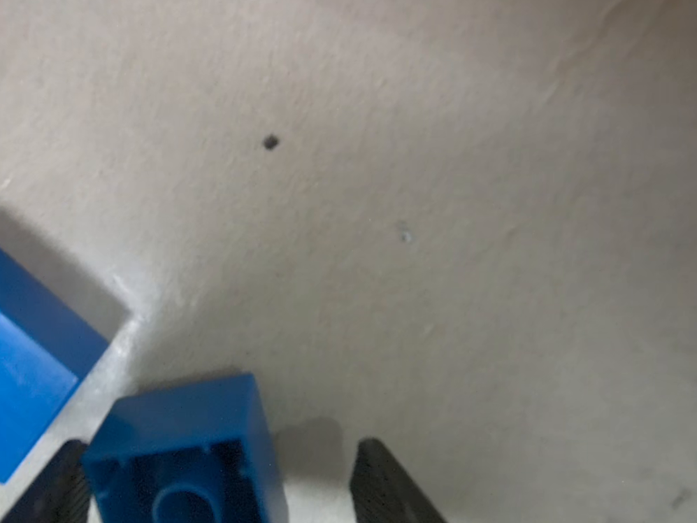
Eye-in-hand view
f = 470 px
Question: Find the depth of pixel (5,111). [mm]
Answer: Roughly 83mm.

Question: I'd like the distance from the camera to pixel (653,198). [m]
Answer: Roughly 0.106m.

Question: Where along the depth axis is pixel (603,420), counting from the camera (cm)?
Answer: Roughly 11.8cm.

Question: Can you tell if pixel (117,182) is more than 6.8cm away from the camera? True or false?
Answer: True.

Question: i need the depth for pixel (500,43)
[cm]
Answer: Roughly 9.4cm.

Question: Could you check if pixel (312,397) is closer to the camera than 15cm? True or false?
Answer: True.

